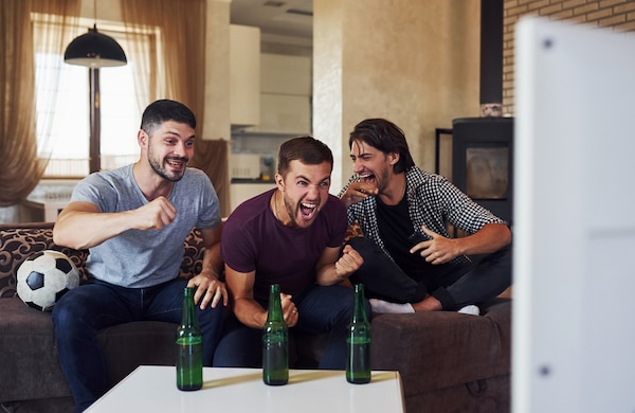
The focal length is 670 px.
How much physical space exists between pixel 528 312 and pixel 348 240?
2.22 m

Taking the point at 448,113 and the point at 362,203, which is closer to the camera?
the point at 362,203

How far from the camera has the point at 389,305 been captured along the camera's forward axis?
93.1 inches

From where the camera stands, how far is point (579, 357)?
0.47 m

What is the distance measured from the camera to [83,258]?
103 inches

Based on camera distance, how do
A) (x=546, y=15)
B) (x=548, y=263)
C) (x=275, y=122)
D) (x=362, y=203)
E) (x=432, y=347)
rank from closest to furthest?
(x=548, y=263), (x=432, y=347), (x=362, y=203), (x=546, y=15), (x=275, y=122)

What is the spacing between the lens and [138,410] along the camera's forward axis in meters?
1.42

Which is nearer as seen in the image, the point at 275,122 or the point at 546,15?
the point at 546,15

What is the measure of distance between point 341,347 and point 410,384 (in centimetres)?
24

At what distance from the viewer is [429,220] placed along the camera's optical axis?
2.73 m

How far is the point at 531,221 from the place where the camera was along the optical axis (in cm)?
45

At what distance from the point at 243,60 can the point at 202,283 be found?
5328mm

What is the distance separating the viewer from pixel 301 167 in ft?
7.07

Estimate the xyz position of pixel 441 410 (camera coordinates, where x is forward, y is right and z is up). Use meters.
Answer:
(2.16, 0.40, -0.66)

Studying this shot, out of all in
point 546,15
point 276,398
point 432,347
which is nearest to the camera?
point 276,398

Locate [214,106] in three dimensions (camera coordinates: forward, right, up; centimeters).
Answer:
(684, -106, 103)

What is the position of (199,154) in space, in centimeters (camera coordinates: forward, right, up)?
(674, -120, 53)

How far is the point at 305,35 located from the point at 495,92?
3.64 metres

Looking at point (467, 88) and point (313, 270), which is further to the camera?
point (467, 88)

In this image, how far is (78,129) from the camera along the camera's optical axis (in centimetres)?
639

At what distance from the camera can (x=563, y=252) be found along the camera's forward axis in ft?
1.50

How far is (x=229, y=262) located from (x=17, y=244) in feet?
3.12

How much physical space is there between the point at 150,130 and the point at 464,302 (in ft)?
4.28
